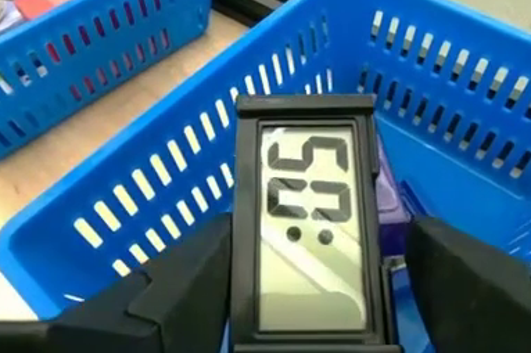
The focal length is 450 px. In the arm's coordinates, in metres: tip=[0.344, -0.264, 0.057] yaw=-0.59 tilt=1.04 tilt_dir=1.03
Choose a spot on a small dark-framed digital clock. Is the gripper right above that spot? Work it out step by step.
Small dark-framed digital clock: at (314, 220)
Where the gripper would land: (318, 226)
Error right in the image ≈ -0.001 m
Error up in the image ≈ -0.006 m
Image right, in the arm's axes = (cos(yaw), sin(yaw)) = (cos(-0.59), sin(-0.59)) = (0.831, -0.556)
Image up, in the arm's axes = (-sin(yaw), cos(yaw)) = (0.556, 0.831)
Move = error right × image right + error up × image up = -0.001 × (0.831, -0.556) + (-0.006) × (0.556, 0.831) = (-0.004, -0.004) m
Target = tip + move = (0.344, -0.264) + (-0.004, -0.004) = (0.340, -0.268) m
Distance to move = √((-0.004)² + (-0.004)²) = 0.006 m
Lined up (within 0.02 m)? 0.006 < 0.02, so yes
